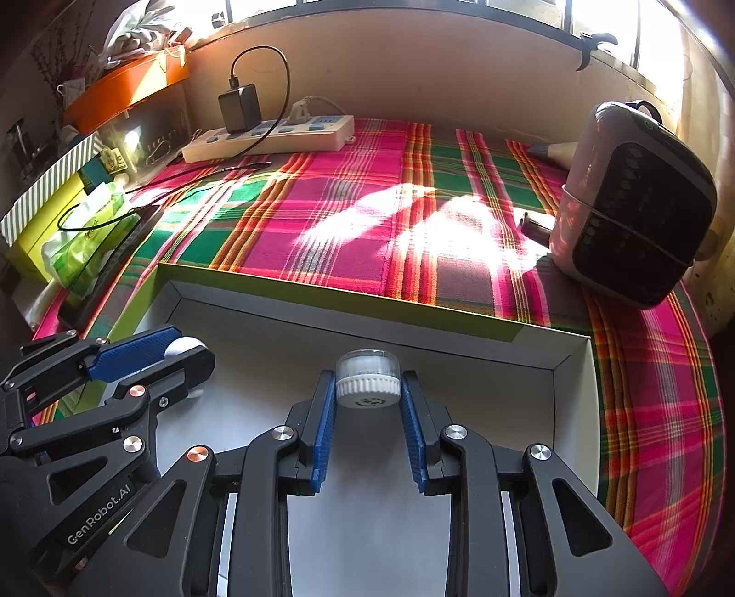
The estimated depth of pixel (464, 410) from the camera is 119 millimeters.
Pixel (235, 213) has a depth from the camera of 219 millimeters.
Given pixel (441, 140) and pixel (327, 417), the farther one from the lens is pixel (441, 140).
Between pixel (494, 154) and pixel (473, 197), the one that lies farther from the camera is pixel (494, 154).
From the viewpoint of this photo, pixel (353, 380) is 106 millimeters away.
